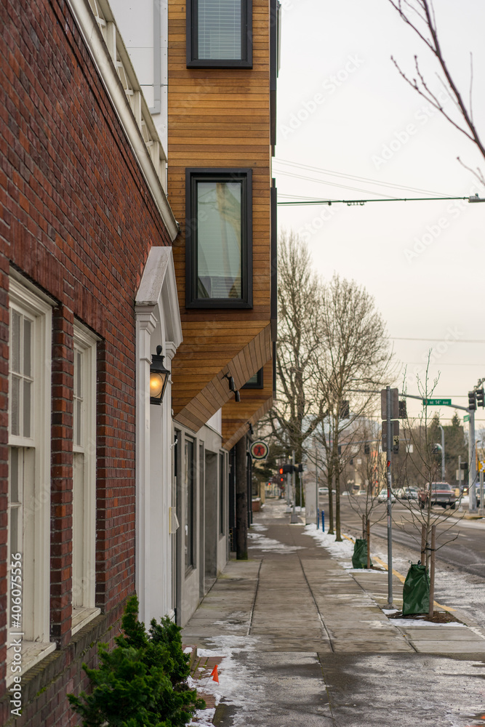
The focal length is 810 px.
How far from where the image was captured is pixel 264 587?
14883 mm

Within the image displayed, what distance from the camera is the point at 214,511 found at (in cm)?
1656

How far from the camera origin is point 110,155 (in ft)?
19.3

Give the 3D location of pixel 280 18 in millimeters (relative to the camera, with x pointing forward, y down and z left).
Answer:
(12609, -5366, -588)

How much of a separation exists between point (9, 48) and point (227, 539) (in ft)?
57.9

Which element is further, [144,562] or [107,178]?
[144,562]

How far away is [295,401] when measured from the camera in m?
35.8

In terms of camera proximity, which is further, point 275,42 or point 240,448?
point 240,448

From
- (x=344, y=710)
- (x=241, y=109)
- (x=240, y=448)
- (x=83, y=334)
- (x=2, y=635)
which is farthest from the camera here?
(x=240, y=448)

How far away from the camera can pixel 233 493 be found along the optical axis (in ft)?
76.4

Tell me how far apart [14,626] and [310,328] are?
31.0 meters

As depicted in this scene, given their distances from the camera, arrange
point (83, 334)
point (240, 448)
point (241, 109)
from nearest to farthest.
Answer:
point (83, 334) → point (241, 109) → point (240, 448)

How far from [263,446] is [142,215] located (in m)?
22.3

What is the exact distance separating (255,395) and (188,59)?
908cm

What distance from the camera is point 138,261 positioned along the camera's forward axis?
725cm

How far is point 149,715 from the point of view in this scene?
3.98m

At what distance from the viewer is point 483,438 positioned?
39562mm

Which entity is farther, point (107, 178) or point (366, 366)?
point (366, 366)

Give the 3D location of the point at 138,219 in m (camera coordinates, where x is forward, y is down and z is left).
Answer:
(7.20, -1.28, 0.92)

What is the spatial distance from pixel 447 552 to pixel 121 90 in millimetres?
18152

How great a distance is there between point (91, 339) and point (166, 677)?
7.71 ft

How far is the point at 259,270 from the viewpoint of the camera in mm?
9969

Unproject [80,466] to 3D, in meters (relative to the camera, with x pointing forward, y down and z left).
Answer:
(5.49, 0.70, 1.10)
